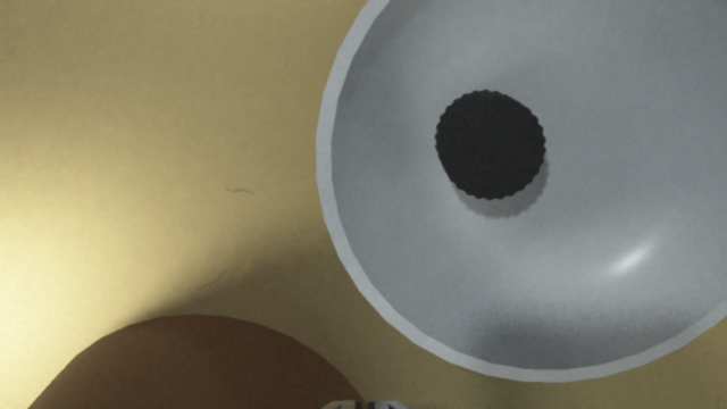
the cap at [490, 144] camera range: 130 millimetres
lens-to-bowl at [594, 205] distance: 148 millimetres
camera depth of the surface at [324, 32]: 142 millimetres
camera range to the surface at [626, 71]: 139 millimetres
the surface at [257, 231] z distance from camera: 155 millimetres
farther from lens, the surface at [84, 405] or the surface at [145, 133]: the surface at [145, 133]
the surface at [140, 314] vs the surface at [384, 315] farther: the surface at [140, 314]
